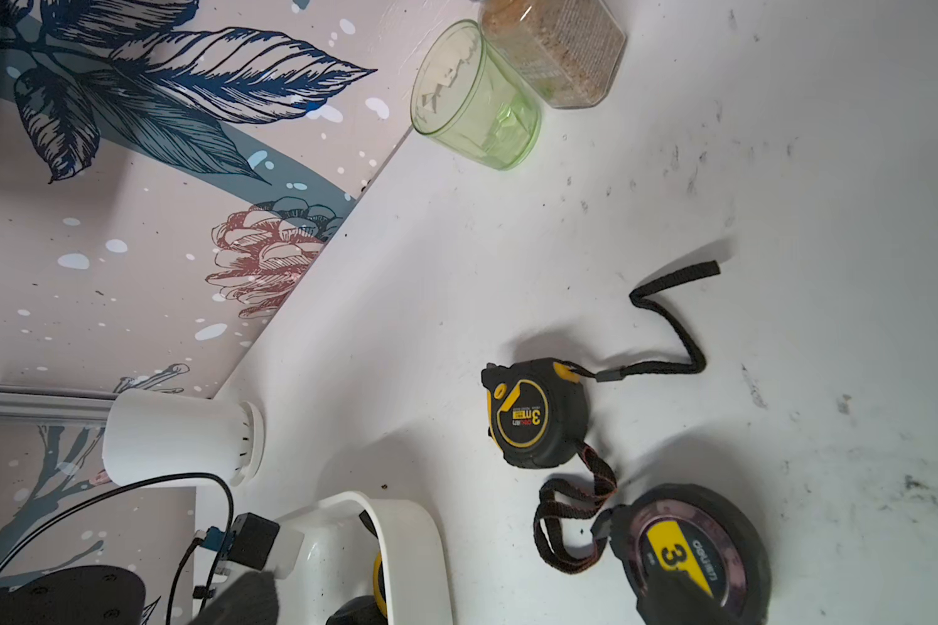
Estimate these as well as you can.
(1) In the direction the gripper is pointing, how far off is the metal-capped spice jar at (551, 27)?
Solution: 0.231 meters or so.
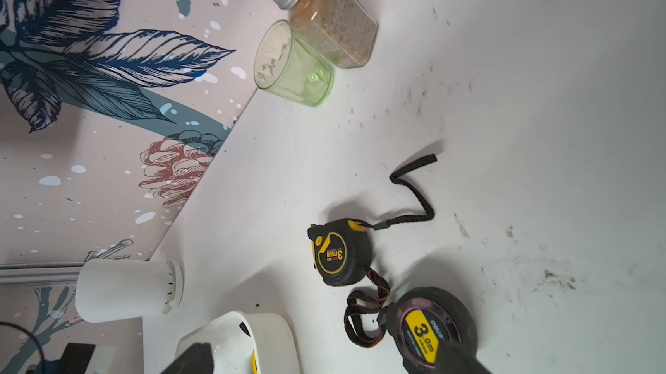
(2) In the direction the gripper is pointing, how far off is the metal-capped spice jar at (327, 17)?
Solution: 0.233 meters or so.
